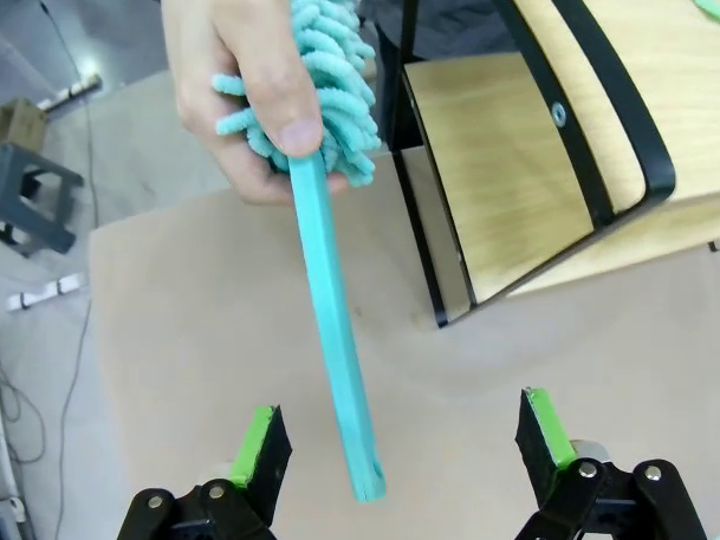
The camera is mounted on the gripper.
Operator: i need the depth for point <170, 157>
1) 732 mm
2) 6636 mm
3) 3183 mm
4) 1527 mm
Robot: 4
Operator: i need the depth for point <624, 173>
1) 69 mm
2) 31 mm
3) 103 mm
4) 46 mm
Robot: 3
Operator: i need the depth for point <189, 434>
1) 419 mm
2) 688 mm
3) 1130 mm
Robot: 1
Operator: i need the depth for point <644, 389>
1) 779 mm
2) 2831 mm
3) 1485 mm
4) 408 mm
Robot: 4
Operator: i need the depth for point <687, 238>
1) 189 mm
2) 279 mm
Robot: 2
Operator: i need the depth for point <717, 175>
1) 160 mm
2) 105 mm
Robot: 2
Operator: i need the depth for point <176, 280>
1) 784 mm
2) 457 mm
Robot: 2
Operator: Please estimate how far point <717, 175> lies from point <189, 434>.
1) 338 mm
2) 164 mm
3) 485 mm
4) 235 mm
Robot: 3
